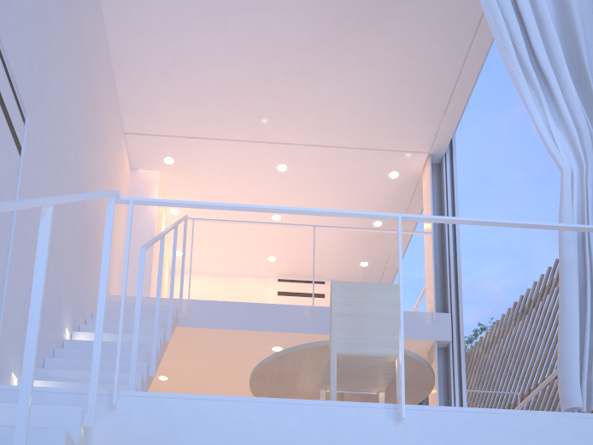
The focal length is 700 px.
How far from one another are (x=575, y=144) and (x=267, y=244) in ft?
10.4

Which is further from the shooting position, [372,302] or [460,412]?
[372,302]

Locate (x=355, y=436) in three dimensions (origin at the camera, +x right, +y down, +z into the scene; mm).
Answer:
(141, 459, 1578)

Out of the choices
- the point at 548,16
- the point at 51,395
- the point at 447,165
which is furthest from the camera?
the point at 447,165

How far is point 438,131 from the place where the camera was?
4429 mm

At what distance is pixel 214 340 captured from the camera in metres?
3.88

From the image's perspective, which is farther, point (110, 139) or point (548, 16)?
point (110, 139)

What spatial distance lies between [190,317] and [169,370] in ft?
1.83

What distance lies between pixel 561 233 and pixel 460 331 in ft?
6.26

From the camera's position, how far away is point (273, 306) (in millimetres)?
3883

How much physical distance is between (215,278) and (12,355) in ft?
11.2

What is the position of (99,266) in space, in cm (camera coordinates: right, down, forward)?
(-95, 20, 358)

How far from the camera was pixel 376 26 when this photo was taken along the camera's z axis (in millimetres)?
3908

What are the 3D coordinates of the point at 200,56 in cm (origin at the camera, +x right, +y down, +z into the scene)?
(-48, -75, 404)

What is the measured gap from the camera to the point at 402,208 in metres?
4.94

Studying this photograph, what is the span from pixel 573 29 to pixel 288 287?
3.29m

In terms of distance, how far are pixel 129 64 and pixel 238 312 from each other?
4.30 feet

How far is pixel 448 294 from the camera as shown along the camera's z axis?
4036 millimetres

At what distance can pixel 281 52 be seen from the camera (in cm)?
402

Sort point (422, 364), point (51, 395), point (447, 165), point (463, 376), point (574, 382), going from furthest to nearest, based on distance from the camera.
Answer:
point (447, 165)
point (463, 376)
point (422, 364)
point (574, 382)
point (51, 395)

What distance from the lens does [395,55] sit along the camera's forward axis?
4035 mm

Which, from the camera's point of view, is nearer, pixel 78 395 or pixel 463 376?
pixel 78 395

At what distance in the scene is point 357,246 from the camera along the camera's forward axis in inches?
207
